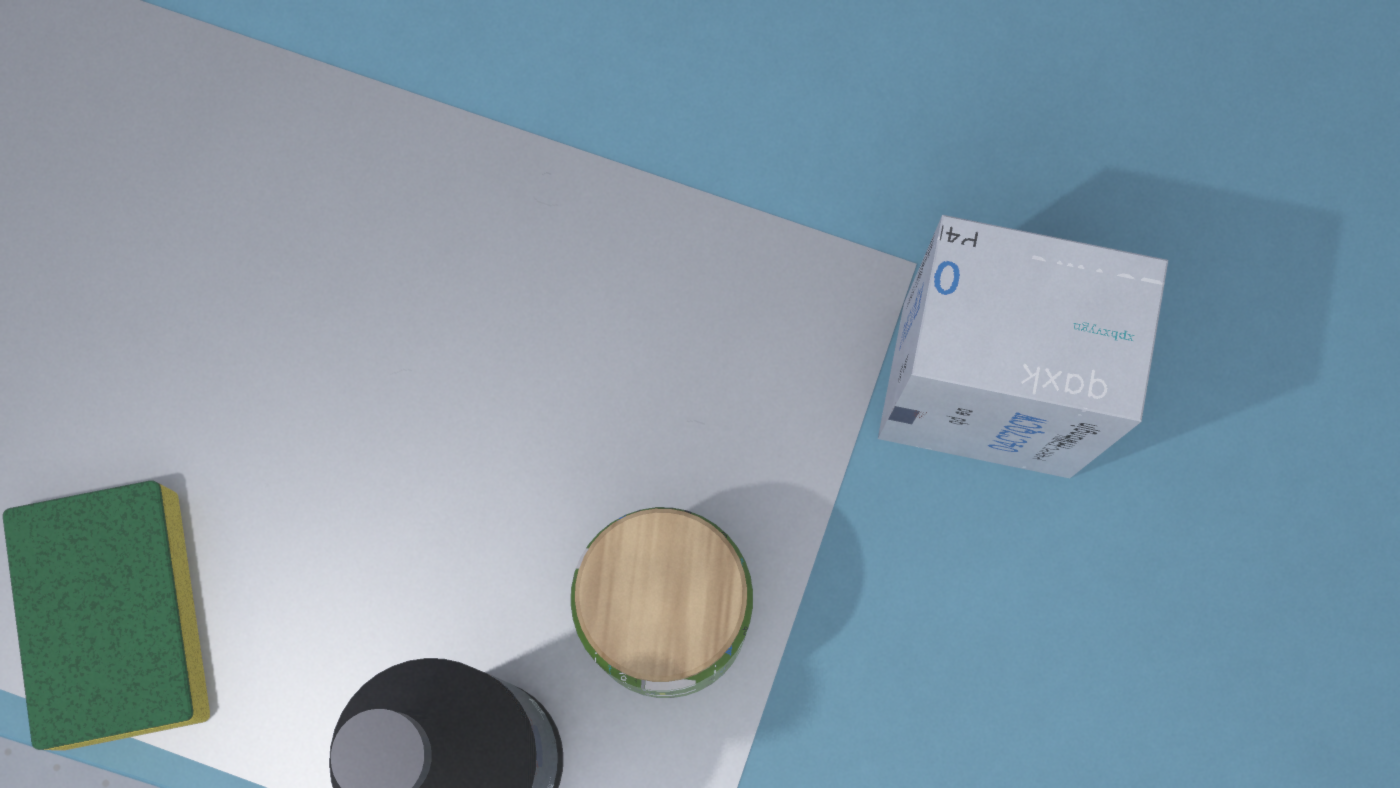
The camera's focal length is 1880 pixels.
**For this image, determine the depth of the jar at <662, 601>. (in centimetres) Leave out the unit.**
79.5

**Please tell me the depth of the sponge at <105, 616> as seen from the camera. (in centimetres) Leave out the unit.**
87.6

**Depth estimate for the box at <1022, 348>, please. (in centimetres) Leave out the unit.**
78.0

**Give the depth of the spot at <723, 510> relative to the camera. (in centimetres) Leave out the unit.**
92.2

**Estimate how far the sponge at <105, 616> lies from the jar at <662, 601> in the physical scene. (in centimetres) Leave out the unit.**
27.3

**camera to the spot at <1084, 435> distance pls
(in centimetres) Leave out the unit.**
82.3

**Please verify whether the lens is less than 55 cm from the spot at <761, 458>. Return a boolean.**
False

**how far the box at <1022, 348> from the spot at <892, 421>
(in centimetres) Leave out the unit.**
11.4

